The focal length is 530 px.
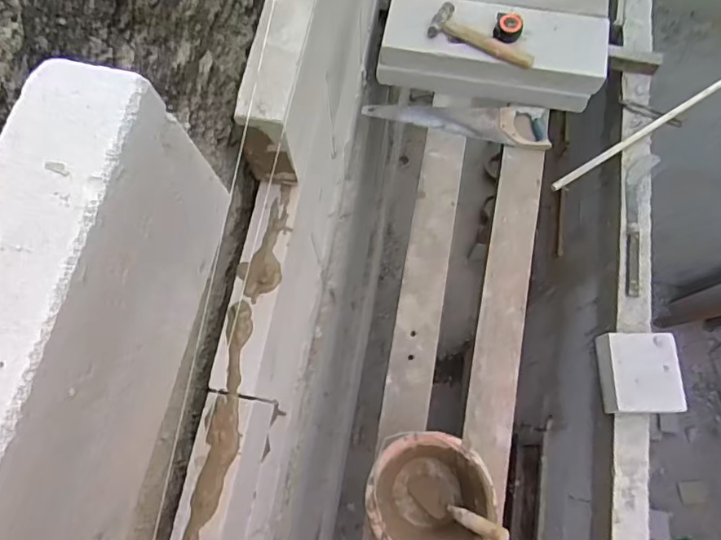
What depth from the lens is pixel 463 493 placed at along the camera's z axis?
3.817ft

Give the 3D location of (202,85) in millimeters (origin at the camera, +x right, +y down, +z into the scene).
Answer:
(-228, -267, 763)

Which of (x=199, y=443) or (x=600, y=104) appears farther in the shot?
(x=600, y=104)

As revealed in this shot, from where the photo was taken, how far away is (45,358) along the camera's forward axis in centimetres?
29.0

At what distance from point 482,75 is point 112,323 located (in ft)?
4.543

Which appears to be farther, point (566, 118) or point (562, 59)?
point (566, 118)

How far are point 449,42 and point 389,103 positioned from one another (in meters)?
0.278

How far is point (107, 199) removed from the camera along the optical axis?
0.316 metres

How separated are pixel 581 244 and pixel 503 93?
31.17 inches

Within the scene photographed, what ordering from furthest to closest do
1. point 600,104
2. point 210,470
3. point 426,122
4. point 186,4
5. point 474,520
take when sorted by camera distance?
point 600,104 → point 426,122 → point 474,520 → point 210,470 → point 186,4

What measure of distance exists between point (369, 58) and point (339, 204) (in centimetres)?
47.0

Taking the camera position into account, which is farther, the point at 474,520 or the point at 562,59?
the point at 562,59

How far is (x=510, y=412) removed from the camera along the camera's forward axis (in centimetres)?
130.2

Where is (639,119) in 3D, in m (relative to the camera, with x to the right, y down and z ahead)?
(0.876, -0.472, 1.655)

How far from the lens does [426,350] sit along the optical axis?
1.352 m

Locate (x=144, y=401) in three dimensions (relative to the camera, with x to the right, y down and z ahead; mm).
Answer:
(-172, 105, 422)

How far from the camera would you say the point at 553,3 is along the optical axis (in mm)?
1475

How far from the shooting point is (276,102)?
757 millimetres

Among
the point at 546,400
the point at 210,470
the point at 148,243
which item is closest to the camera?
the point at 148,243

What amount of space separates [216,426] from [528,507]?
1.890 m

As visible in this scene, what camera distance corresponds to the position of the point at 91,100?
0.322 metres

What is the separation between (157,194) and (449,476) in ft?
3.388

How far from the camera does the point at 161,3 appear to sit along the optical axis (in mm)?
610
